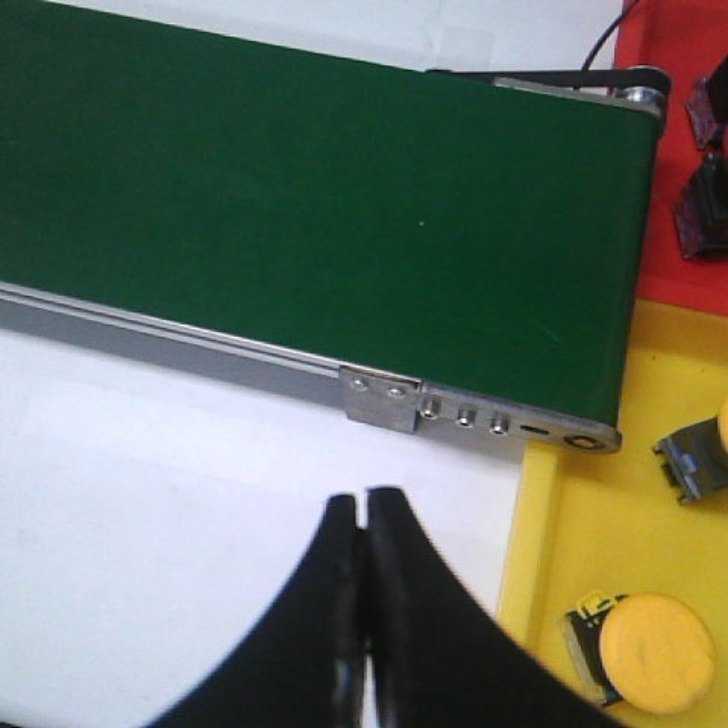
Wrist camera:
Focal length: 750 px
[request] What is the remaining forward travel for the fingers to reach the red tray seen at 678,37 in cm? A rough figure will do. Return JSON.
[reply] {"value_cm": 38}
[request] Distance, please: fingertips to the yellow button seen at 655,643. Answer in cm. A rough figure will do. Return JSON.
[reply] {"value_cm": 18}
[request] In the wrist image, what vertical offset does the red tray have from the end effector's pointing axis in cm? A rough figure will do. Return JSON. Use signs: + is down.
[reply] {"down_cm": -9}
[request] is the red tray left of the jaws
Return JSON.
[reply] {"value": false}
